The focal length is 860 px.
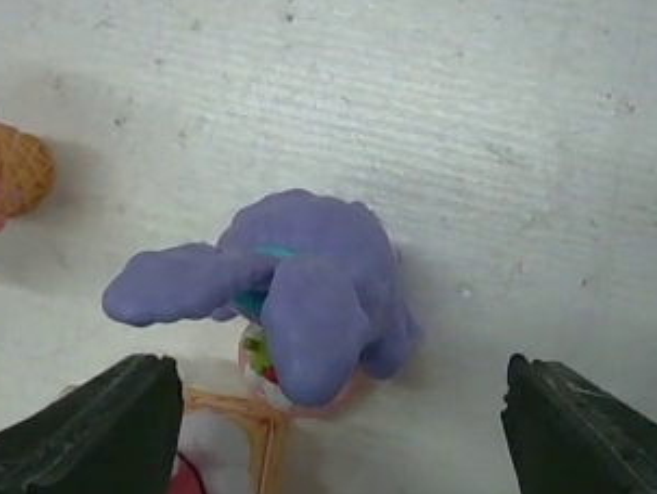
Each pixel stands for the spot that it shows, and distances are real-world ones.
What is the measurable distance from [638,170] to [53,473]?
14.4 centimetres

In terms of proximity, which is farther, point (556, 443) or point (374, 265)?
point (374, 265)

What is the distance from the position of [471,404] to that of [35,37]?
144 millimetres

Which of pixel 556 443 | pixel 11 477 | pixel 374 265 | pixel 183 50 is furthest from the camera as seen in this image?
pixel 183 50

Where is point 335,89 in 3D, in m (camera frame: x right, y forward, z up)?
(0.002, 0.204, 0.038)

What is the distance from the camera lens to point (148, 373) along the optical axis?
0.443 feet

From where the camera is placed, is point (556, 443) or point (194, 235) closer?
point (556, 443)

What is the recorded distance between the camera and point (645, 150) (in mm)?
189

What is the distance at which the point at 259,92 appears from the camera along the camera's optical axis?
0.684 feet

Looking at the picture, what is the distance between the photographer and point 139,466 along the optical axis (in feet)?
0.421

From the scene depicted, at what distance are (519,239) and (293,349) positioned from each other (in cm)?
9.1

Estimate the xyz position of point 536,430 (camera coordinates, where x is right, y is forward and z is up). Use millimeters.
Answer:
(33, 133, -29)

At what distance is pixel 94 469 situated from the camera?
10.6 cm

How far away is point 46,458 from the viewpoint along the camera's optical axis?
9.6 cm

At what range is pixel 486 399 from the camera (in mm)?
195

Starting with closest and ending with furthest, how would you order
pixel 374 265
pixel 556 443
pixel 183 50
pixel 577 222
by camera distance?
pixel 556 443
pixel 374 265
pixel 577 222
pixel 183 50

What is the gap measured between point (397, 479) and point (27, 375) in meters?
0.097

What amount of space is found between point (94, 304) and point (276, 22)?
0.083 metres

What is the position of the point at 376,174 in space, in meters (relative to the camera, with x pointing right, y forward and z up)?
(0.011, 0.202, 0.017)

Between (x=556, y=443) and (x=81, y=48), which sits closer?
(x=556, y=443)

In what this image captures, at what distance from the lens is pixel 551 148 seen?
0.193 metres

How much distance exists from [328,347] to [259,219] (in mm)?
45

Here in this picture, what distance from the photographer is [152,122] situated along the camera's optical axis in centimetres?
21.4
